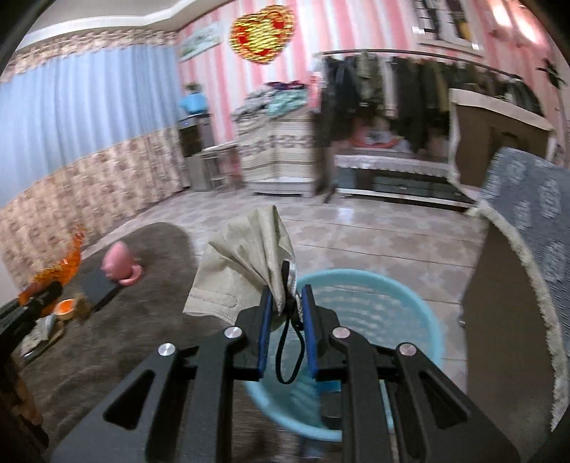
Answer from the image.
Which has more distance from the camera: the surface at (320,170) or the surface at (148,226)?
The surface at (320,170)
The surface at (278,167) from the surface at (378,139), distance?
~1.04 metres
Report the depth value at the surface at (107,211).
~1.94 metres
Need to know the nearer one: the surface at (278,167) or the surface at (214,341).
The surface at (214,341)
